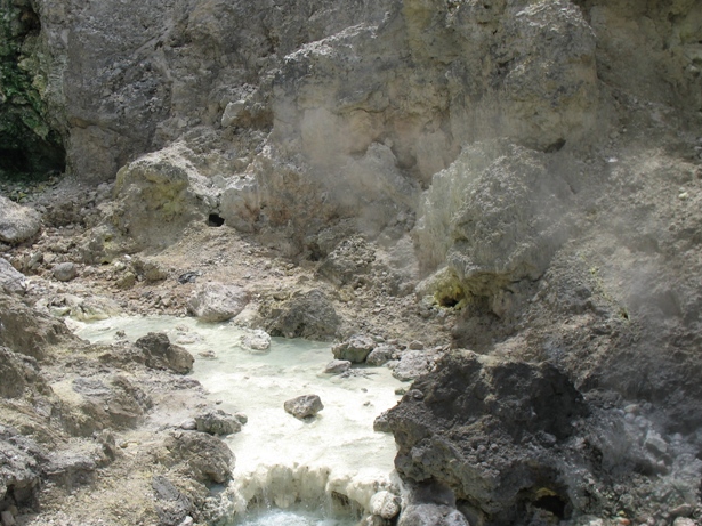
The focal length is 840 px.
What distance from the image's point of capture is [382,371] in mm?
8566

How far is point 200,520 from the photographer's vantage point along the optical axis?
5.86 metres

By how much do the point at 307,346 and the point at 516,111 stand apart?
3.50m

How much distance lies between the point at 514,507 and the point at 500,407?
2.26 ft

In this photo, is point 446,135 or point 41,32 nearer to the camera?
point 446,135

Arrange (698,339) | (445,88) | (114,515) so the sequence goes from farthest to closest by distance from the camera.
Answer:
(445,88) → (698,339) → (114,515)

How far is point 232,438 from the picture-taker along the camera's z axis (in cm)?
702

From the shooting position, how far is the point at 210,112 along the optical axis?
1431 cm

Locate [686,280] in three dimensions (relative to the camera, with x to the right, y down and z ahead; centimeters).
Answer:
(275, 14, 704)

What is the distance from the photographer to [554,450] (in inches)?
235

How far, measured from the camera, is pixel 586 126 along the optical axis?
356 inches

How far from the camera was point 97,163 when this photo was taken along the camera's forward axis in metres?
15.3

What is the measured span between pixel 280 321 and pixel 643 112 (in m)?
4.64

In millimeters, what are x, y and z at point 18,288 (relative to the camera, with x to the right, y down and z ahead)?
(-4347, 329, 10879)

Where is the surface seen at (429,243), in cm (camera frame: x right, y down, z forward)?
(94, -23, 1010)

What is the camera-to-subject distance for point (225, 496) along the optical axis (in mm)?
6193

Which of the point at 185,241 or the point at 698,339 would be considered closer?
the point at 698,339

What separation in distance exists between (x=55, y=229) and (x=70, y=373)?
23.5 feet

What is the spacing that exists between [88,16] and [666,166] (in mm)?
11306

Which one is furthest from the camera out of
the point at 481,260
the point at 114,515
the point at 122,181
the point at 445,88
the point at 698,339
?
the point at 122,181

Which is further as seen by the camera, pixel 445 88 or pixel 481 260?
pixel 445 88

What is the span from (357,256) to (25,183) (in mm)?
8521

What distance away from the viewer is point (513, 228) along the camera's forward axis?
8.54 metres
